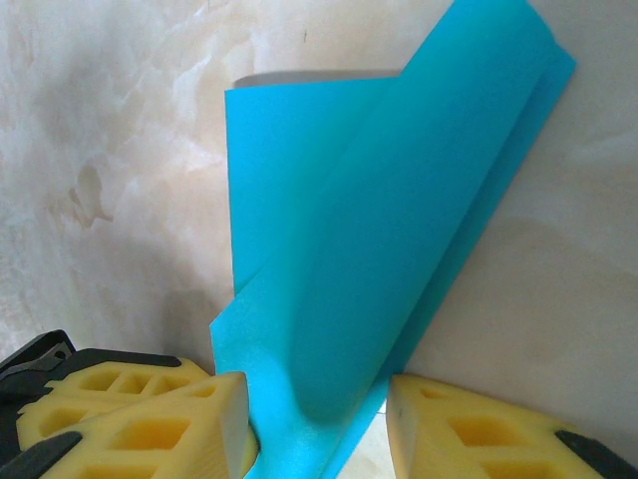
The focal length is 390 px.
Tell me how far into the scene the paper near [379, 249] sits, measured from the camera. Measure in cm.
About 7.8 cm.
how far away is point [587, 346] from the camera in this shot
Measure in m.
About 0.065 m.
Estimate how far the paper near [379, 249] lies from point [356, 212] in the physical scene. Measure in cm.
About 0.9 cm.
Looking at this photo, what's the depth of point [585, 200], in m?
About 0.061 m.
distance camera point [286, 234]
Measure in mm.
About 100 mm.
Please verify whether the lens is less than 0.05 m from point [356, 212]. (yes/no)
No.
